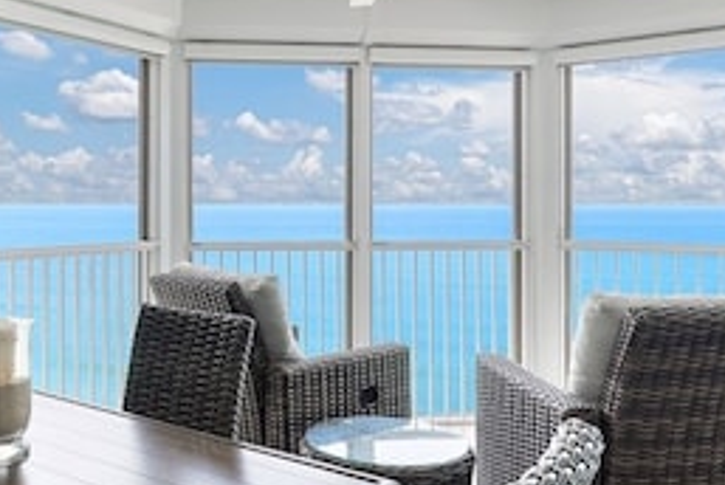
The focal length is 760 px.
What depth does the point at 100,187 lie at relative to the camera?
158 inches

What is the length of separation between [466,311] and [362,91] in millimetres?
1521

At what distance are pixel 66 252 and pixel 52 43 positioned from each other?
3.51ft

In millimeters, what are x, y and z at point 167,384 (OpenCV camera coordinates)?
(-547, 392, 2068)

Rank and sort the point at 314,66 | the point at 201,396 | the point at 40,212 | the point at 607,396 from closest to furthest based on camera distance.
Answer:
1. the point at 201,396
2. the point at 607,396
3. the point at 40,212
4. the point at 314,66

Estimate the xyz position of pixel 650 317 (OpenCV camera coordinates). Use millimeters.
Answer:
(758, 197, 2313)

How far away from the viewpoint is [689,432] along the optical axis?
245 cm

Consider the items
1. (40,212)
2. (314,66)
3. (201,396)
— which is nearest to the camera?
(201,396)

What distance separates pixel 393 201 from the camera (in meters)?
4.77

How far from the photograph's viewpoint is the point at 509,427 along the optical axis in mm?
2616

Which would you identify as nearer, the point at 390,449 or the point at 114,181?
the point at 390,449

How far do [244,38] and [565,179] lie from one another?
2103 mm

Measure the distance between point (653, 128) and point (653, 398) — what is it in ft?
9.15

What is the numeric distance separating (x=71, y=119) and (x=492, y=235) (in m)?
2.65

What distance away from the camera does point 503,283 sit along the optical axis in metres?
5.01

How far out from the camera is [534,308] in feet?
16.2

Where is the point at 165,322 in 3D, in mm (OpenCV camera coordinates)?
(-568, 227, 2110)

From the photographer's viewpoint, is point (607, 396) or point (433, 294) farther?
point (433, 294)

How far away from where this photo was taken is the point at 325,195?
4.69 m

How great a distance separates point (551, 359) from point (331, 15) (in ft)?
7.93

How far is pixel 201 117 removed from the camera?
439 centimetres

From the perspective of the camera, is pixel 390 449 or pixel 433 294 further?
pixel 433 294

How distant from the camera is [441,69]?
4809 mm
